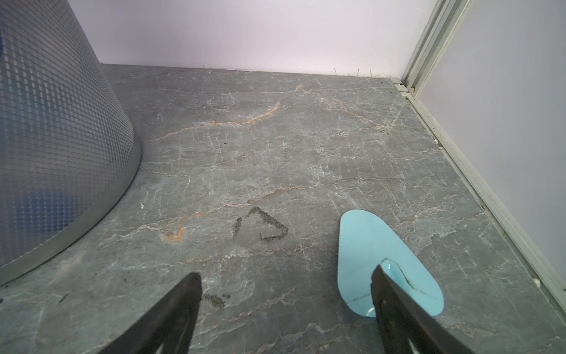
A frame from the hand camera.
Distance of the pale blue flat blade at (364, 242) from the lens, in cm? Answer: About 16.4 centimetres.
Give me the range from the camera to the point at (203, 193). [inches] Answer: About 8.0 inches.
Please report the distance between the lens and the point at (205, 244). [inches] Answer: About 6.8 inches.
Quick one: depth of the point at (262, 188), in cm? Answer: About 21.1 centimetres.
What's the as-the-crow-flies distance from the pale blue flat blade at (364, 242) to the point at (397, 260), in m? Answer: About 0.026 metres.
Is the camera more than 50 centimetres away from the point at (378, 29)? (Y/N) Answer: N.
